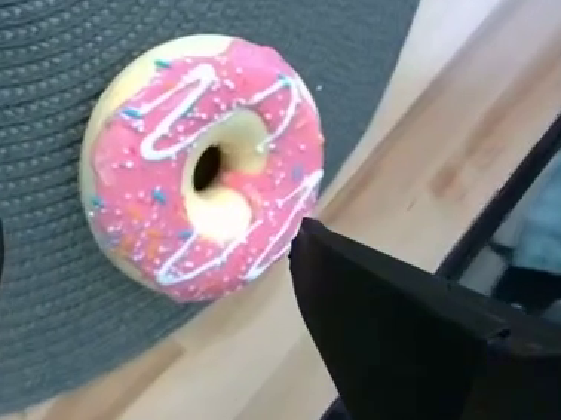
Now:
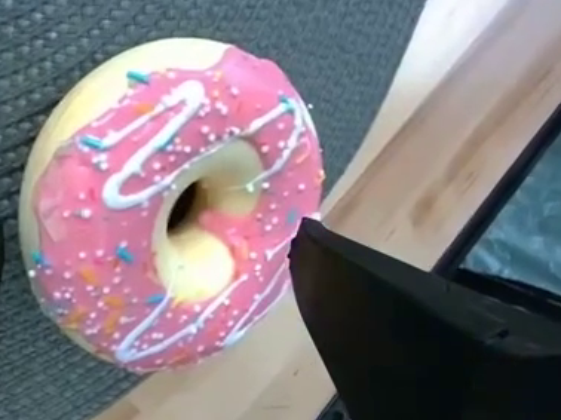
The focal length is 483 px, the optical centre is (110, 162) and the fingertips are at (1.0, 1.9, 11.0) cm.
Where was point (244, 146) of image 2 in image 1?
[250, 114]
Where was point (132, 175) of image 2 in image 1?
[162, 136]
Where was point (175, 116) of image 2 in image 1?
[193, 91]
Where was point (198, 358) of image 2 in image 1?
[224, 289]
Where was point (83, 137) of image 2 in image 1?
[125, 108]
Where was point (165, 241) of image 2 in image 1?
[191, 189]
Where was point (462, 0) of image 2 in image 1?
out of view
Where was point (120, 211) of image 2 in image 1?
[155, 162]
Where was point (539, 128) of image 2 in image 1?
out of view
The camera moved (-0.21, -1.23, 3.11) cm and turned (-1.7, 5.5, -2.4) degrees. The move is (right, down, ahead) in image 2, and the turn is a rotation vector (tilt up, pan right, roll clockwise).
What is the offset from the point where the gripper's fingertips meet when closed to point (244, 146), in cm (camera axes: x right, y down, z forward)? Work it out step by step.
Same point in image 1: (250, 114)
Lens distortion: small
With the camera's turn undone = (250, 114) rotated by (1.7, -5.5, 2.4) degrees = (203, 106)
Shift in x = 203 − 244 = -41 px
Pixels from centre = 203 − 110 = 93 px
Depth = (focal length × move right − pixels from centre × move ahead) / shift = (483 × (-0.21) − 93 × 3.11) / (-41) = (-101.43 − 289.23) / (-41) = -390.66 / (-41) = 9.5 cm
Right of the camera = (x − centre x) × depth / focal length = (244 − 110) × 9.5 / 483 = 2.6 cm
Down from the camera = (y − centre y) × depth / focal length = (146 − 162) × 9.5 / 483 = -0.3 cm
From the fingertips = (right, down, depth) − fingertips = (2.6, -0.3, 9.5) − (1.0, 1.9, 11.0) = (1.6, -2.2, -1.5) cm
Between the fingers? no
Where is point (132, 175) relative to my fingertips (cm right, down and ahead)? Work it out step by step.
Same point in image 1: (162, 136)
Lens distortion: small
With the camera's turn undone = (162, 136) rotated by (1.7, -5.5, 2.4) degrees = (117, 123)
Shift in y = 123 − 175 = -52 px
Pixels from centre = 123 − 162 = -39 px
Depth = (focal length × move down − pixels from centre × move ahead) / shift = (483 × (-1.23) − (-39) × 3.11) / (-52) = (-594.09 − (-121.29)) / (-52) = -472.8 / (-52) = 9.1 cm
Right of the camera = (x − centre x) × depth / focal length = (132 − 110) × 9.1 / 483 = 0.4 cm
Down from the camera = (y − centre y) × depth / focal length = (175 − 162) × 9.1 / 483 = 0.2 cm
From the fingertips = (right, down, depth) − fingertips = (0.4, 0.2, 9.1) − (1.0, 1.9, 11.0) = (-0.6, -1.7, -1.9) cm
Between the fingers? no
